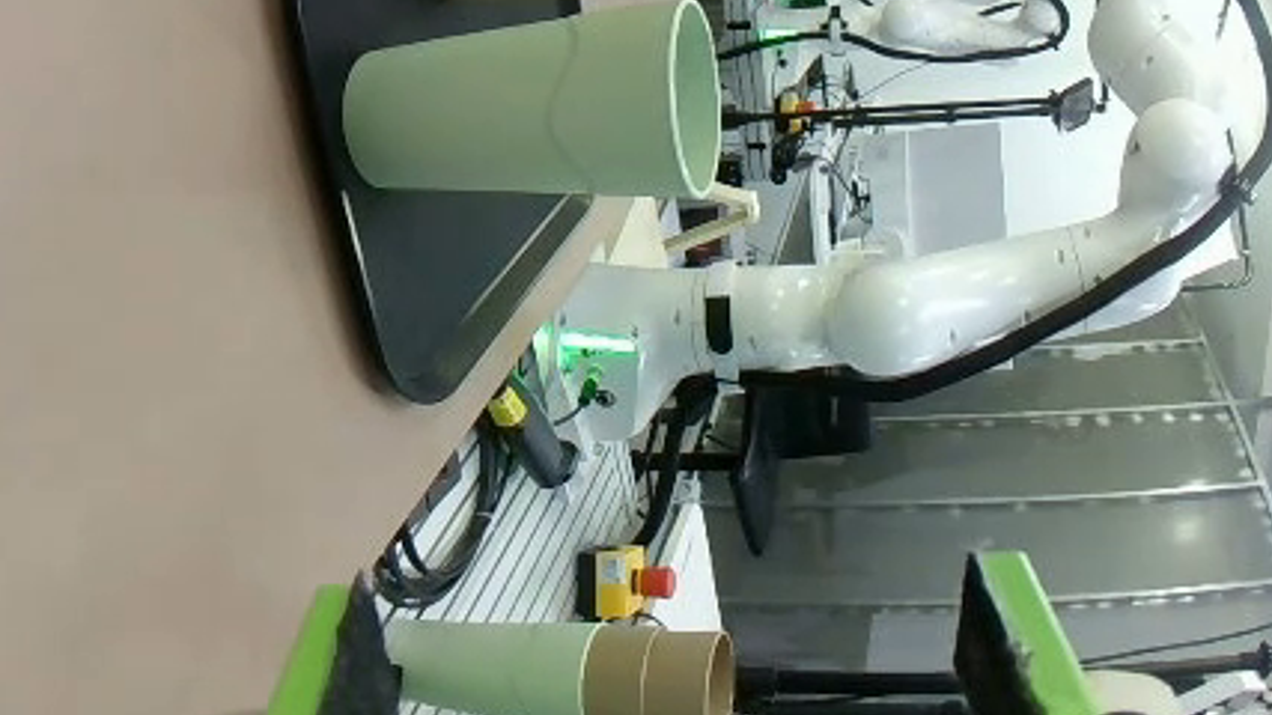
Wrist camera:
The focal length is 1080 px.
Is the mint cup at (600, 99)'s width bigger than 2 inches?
yes
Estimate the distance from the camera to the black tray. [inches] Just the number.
23.5
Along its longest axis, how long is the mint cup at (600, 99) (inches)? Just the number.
6.6
